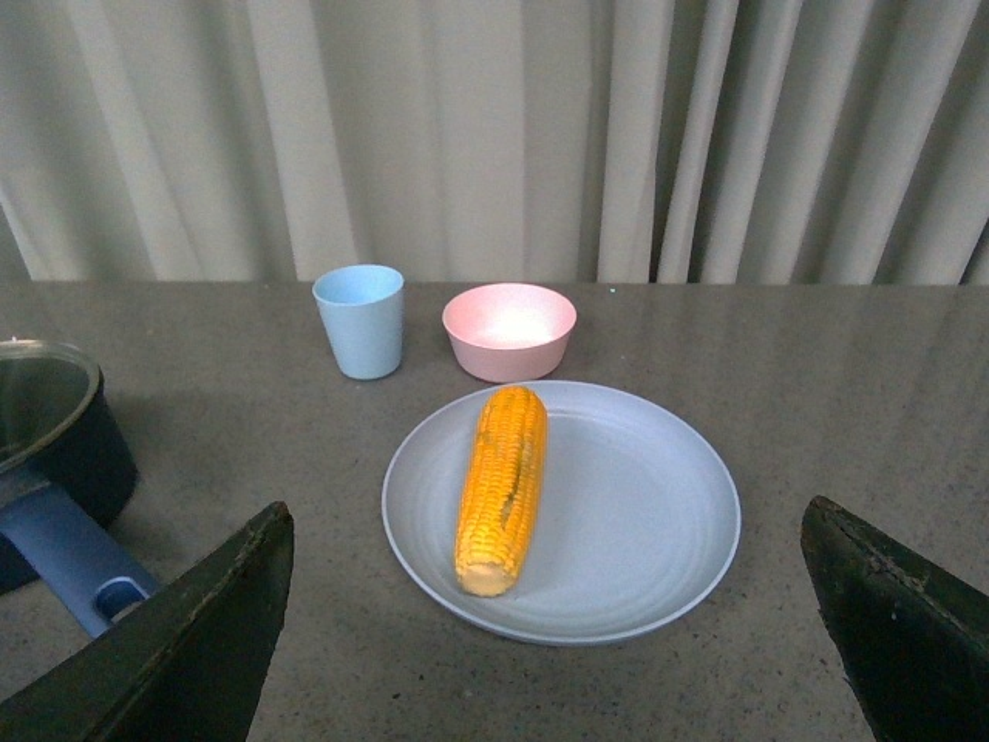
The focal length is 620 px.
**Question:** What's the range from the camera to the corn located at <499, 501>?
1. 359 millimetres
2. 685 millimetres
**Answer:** 1.

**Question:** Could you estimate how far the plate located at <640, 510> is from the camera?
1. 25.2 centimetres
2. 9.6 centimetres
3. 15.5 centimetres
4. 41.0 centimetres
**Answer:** 4.

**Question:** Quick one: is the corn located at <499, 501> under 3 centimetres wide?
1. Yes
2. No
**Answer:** 2.

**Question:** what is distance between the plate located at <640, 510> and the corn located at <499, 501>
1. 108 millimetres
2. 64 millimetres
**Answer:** 1.

